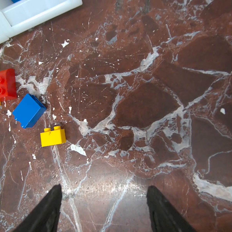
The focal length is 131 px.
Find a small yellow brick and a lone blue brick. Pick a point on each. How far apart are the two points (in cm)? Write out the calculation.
Small yellow brick: at (52, 136), depth ≈ 18.9 cm
Lone blue brick: at (29, 110), depth ≈ 19.7 cm
Difference across the image ≈ 5.2 cm
Depth difference = 19.7 - 18.9 = 0.8 cm
Total distance = sqrt(difference across the image^2 + depth difference^2) = sqrt(5.2^2 + 0.8^2) = 5.3 cm
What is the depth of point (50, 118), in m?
0.208
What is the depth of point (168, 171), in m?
0.176
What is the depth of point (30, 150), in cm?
21.0
